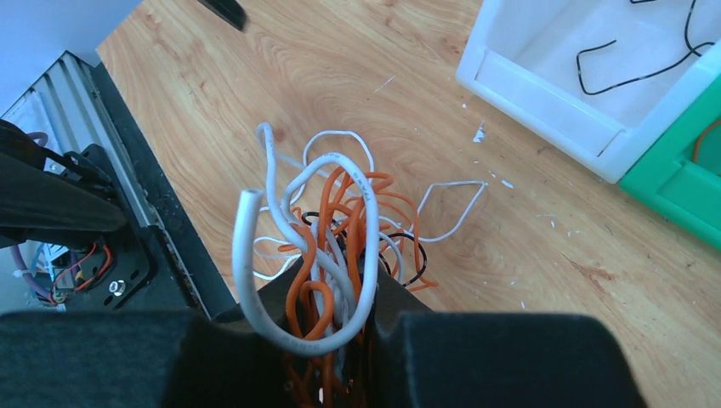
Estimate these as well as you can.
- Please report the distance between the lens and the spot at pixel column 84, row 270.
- Roughly 35.8 centimeters from the viewpoint.
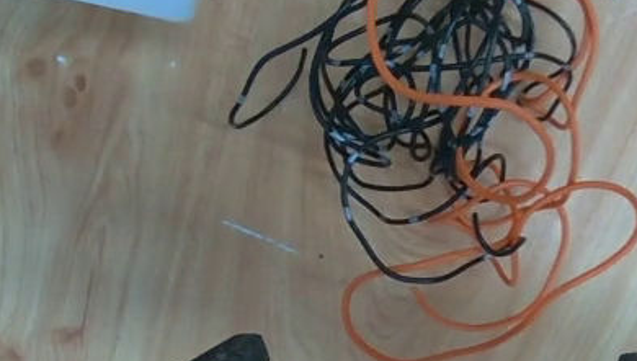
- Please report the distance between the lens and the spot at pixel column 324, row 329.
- Roughly 22.2 centimeters from the viewpoint.
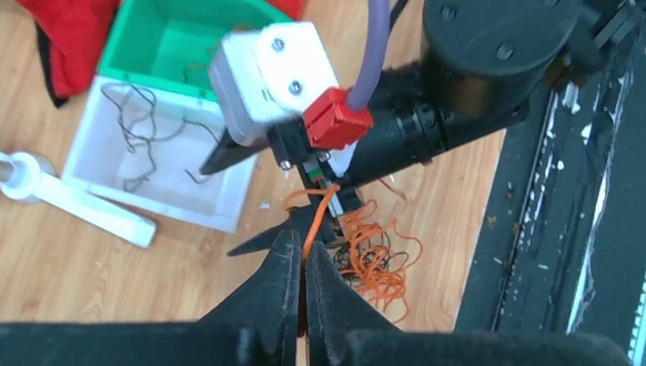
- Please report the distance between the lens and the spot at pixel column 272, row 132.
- Roughly 18.9 centimeters from the viewpoint.
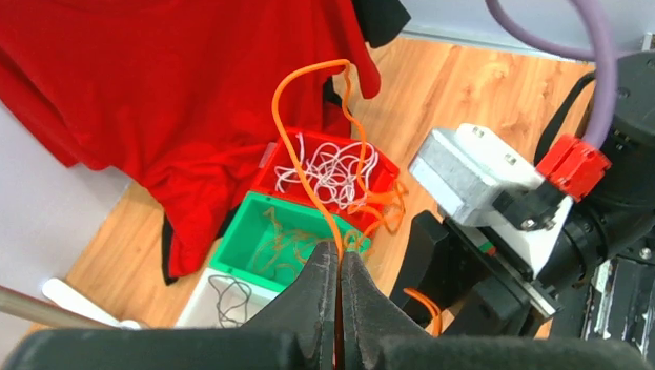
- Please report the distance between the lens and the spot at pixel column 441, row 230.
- Roughly 23.8 centimeters from the viewpoint.
